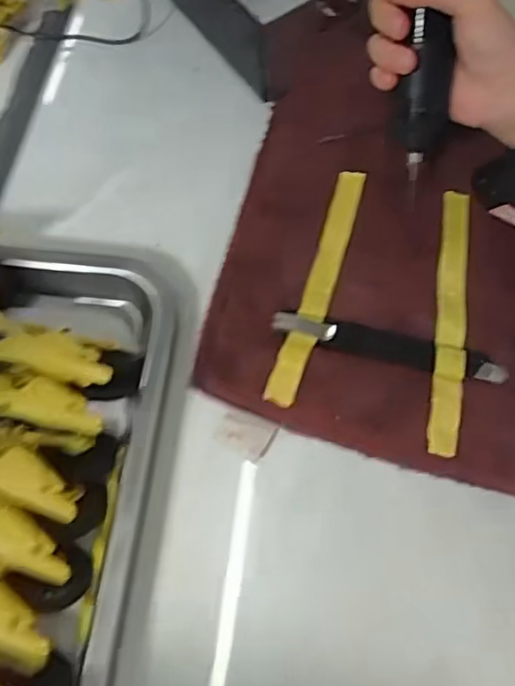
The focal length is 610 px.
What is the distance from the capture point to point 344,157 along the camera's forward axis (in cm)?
39.9

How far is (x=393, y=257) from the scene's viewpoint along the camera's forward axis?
1.232ft

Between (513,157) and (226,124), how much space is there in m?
0.202

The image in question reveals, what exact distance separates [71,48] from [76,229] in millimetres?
163

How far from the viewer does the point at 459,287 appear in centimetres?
36.6

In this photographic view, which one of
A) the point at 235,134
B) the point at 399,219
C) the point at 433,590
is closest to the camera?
the point at 433,590

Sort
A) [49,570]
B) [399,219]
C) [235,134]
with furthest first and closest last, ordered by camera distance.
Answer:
[235,134]
[399,219]
[49,570]

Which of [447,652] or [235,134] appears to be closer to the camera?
[447,652]

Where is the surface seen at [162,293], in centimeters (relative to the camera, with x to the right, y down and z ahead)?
(-5.8, -3.2, 37.1)

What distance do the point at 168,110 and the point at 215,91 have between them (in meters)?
0.038

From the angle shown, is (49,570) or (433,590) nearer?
(49,570)

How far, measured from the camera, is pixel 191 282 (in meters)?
0.380

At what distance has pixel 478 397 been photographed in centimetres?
34.8

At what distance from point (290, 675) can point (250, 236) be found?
236mm

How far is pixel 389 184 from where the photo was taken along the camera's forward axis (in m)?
0.392

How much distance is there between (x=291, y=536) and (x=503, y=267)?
7.93 inches

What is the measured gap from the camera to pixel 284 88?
1.355 feet

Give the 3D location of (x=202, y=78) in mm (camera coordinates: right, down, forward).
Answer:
(-42, -202, 438)

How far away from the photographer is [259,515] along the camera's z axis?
343 mm

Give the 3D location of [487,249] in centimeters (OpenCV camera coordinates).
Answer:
(14.4, -5.9, 37.2)

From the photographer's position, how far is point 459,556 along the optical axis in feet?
1.106

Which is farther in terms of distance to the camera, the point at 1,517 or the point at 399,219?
the point at 399,219

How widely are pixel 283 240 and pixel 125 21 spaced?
0.237 metres
